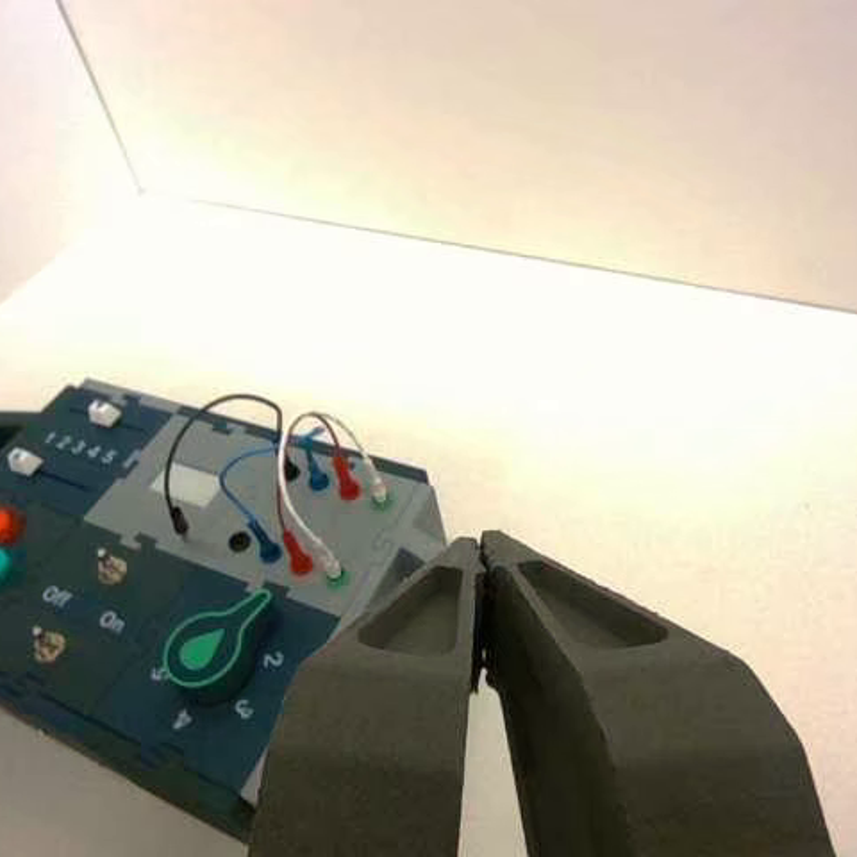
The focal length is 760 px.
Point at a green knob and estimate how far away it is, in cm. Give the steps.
Pixel: (211, 643)
Endpoints: (167, 674), (264, 636)
Size in pixels = sqrt((264 - 167)^2 + (674 - 636)^2) = 104 px
True size ≈ 5.0 cm
Distance = focal length * true size / size in pixels = 760 * 5.0 / 104 = 36.5 cm
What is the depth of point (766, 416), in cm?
53.3
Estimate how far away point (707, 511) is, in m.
0.491
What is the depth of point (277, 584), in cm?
42.7
